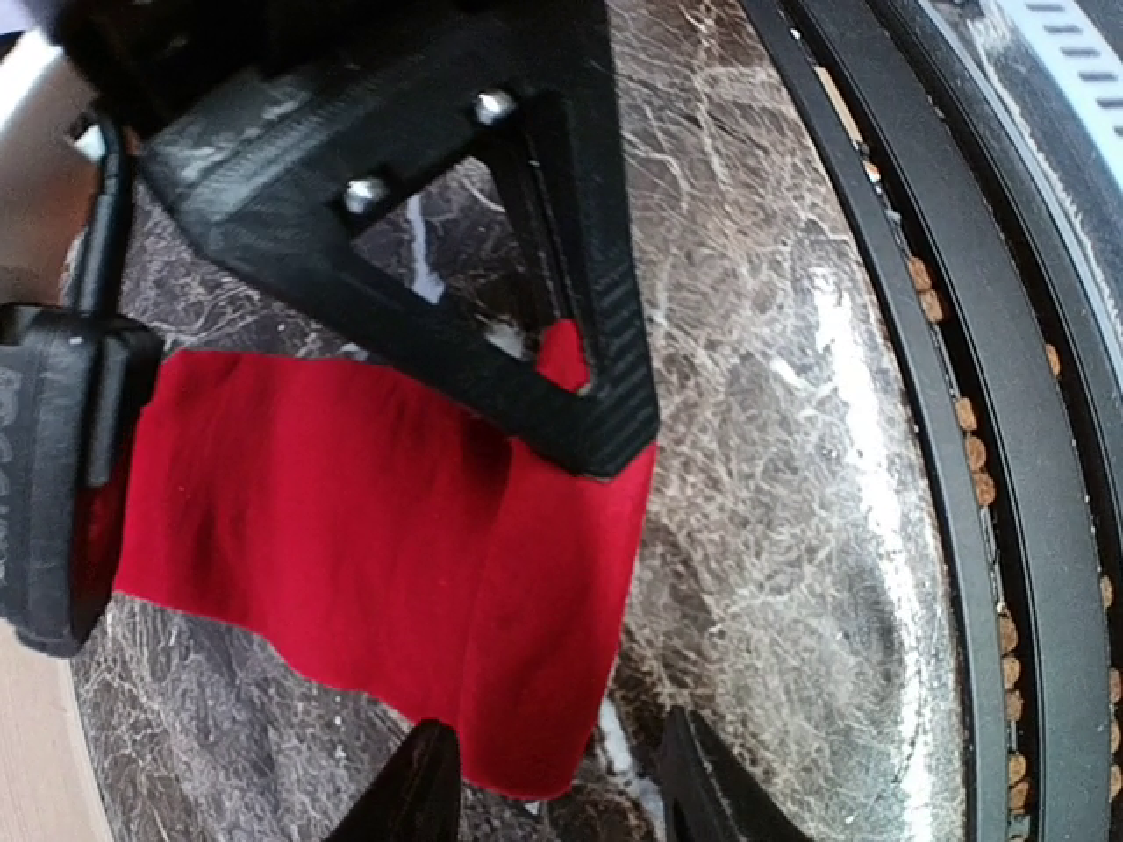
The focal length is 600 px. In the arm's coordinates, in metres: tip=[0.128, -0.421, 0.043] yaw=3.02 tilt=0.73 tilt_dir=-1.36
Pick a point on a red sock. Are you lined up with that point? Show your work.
Red sock: pixel (321, 507)
Where the gripper would land if lowered straight down: (577, 722)
Error right in the image: about -0.068 m
Error up in the image: about 0.045 m
Image right, in the arm's axes = (cos(yaw), sin(yaw)) = (cos(3.02), sin(3.02)) = (-0.993, 0.121)
Image up, in the arm's axes = (-sin(yaw), cos(yaw)) = (-0.121, -0.993)
Move = error right * image right + error up * image up = -0.068 * (-0.993, 0.121) + 0.045 * (-0.121, -0.993) = (0.062, -0.053) m
New position = tip + move = (0.128, -0.421) + (0.062, -0.053) = (0.190, -0.474) m
Distance to move = sqrt(0.062^2 + (-0.053)^2) = 0.082 m
Lined up (within 0.02 m)? 0.082 >= 0.02, so no
